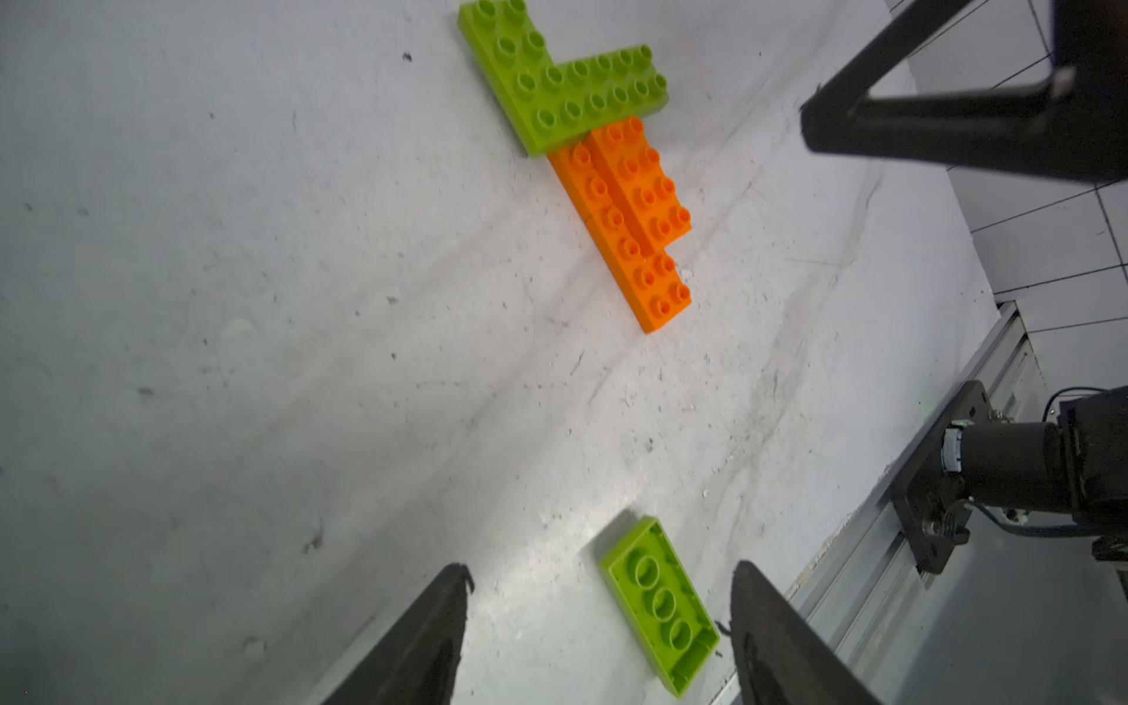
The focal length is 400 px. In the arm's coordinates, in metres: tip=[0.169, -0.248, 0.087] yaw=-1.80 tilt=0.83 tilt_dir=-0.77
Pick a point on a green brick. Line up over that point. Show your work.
Green brick: pixel (644, 574)
Where the gripper would land: (489, 525)
Error right in the picture ≈ 0.069 m
Error up in the picture ≈ -0.024 m
Picture right, in the arm's axes = (cos(yaw), sin(yaw)) = (cos(-1.80), sin(-1.80)) = (-0.227, -0.974)
Picture up, in the arm's axes = (-sin(yaw), cos(yaw)) = (0.974, -0.227)
Move = error right * picture right + error up * picture up = 0.069 * (-0.227, -0.974) + (-0.024) * (0.974, -0.227) = (-0.039, -0.062) m
Target = tip + move = (0.169, -0.248) + (-0.039, -0.062) = (0.130, -0.310) m
Distance to move = sqrt((-0.039)^2 + (-0.062)^2) = 0.073 m
Lined up before the move (within 0.02 m)? 0.073 >= 0.02, so no
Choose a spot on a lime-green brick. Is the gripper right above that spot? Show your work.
Lime-green brick: pixel (617, 84)
Where the gripper would land: (489, 525)
Error right in the picture ≈ 0.046 m
Error up in the picture ≈ 0.194 m
Picture right, in the arm's axes = (cos(yaw), sin(yaw)) = (cos(-1.80), sin(-1.80)) = (-0.227, -0.974)
Picture up, in the arm's axes = (-sin(yaw), cos(yaw)) = (0.974, -0.227)
Move = error right * picture right + error up * picture up = 0.046 * (-0.227, -0.974) + 0.194 * (0.974, -0.227) = (0.179, -0.089) m
Target = tip + move = (0.169, -0.248) + (0.179, -0.089) = (0.348, -0.337) m
Distance to move = sqrt(0.179^2 + (-0.089)^2) = 0.200 m
Lined up (within 0.02 m)? 0.200 >= 0.02, so no
